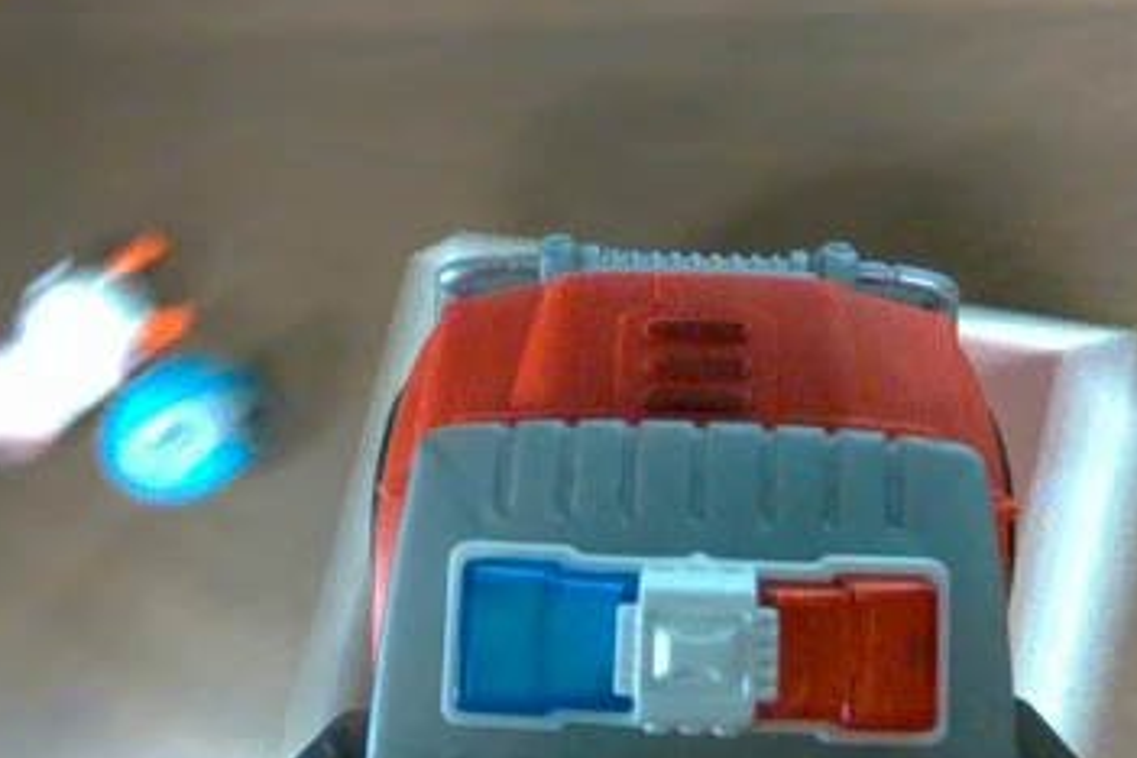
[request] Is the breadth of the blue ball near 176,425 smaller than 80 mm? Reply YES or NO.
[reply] YES
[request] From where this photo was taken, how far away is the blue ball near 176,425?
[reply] approximately 436 mm
